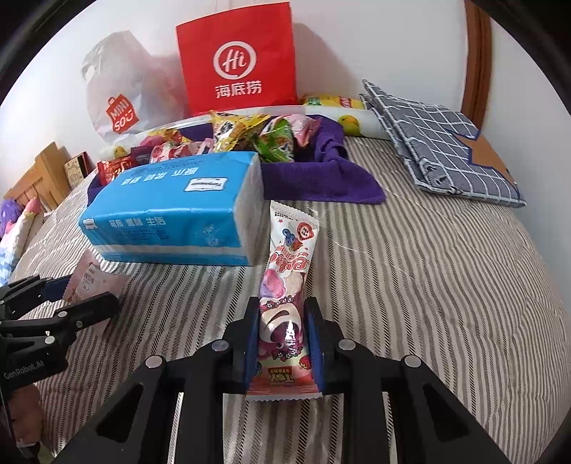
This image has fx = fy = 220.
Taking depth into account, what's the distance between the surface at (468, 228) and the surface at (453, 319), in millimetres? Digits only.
124

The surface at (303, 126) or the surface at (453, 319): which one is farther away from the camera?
surface at (303, 126)

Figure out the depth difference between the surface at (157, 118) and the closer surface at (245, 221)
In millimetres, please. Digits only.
221

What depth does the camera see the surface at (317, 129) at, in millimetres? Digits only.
264

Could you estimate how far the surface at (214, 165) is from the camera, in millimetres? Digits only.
149

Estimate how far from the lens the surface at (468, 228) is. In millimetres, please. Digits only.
176

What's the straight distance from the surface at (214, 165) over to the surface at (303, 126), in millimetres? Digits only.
145

